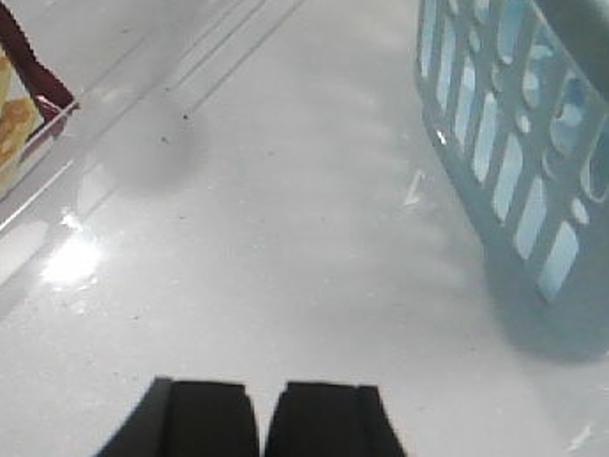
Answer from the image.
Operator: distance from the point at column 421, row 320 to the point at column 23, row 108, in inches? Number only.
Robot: 7.4
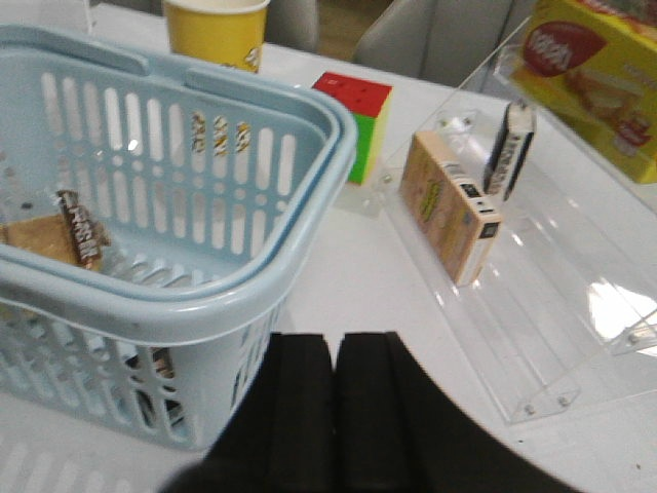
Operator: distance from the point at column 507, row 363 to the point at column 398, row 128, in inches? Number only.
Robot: 15.5
